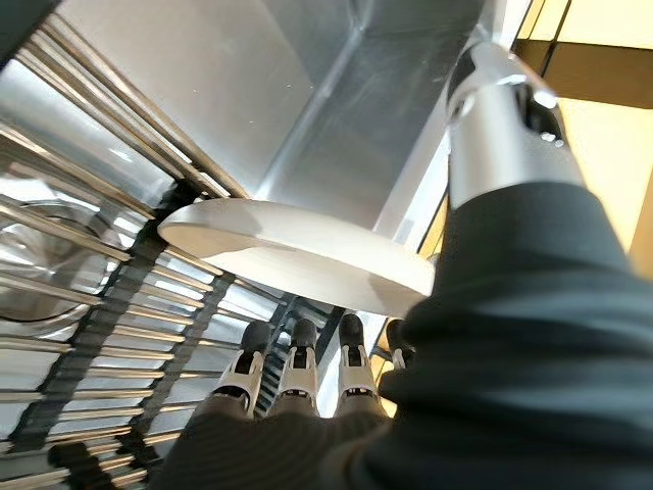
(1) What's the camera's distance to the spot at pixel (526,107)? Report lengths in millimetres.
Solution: 72 millimetres.
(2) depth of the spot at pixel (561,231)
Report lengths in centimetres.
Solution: 5.6 centimetres.
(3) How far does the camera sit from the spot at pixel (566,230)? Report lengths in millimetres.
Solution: 56 millimetres.
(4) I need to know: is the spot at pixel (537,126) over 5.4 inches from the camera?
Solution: No.
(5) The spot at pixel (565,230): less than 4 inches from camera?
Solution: Yes.
